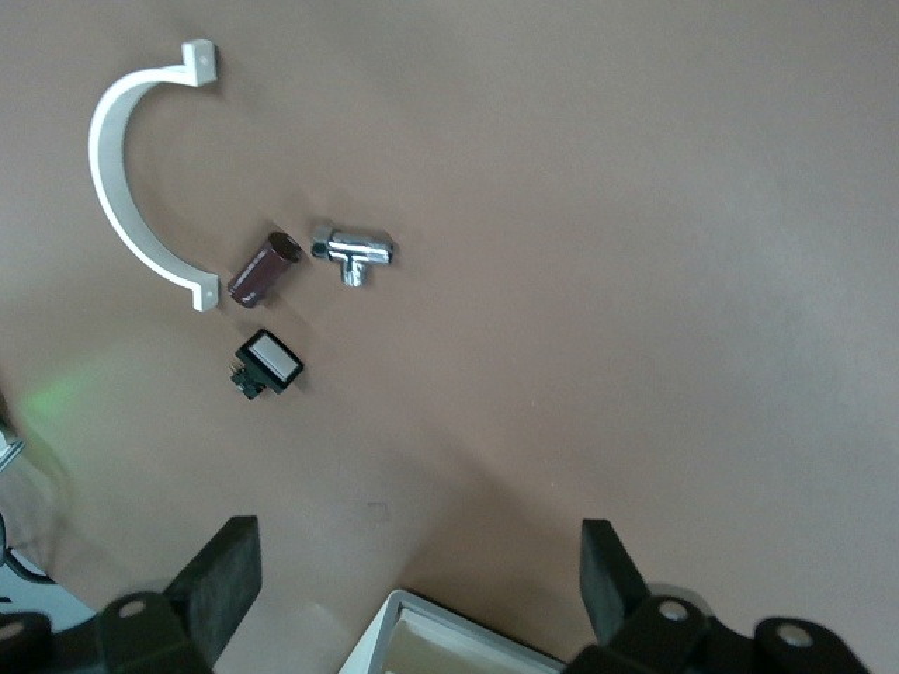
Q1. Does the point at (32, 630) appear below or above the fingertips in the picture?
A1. The point at (32, 630) appears below the fingertips in the picture.

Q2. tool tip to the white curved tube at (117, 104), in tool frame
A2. 23.0 cm left, 21.2 cm up and 23.8 cm forward, gripper frame.

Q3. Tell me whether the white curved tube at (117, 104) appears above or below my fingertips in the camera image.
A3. The white curved tube at (117, 104) appears above the fingertips in the camera image.

